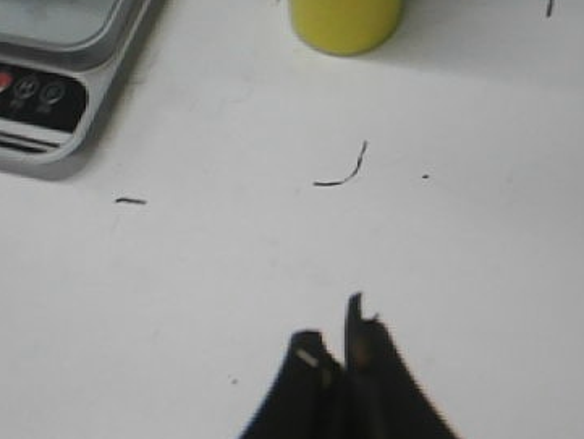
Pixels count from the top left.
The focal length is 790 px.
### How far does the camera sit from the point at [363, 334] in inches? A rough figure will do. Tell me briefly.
Depth: 4 inches.

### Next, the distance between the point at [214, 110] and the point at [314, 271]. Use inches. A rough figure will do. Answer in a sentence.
They're about 4 inches apart.

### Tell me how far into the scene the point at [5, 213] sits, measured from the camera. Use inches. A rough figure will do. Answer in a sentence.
It's 16 inches away.

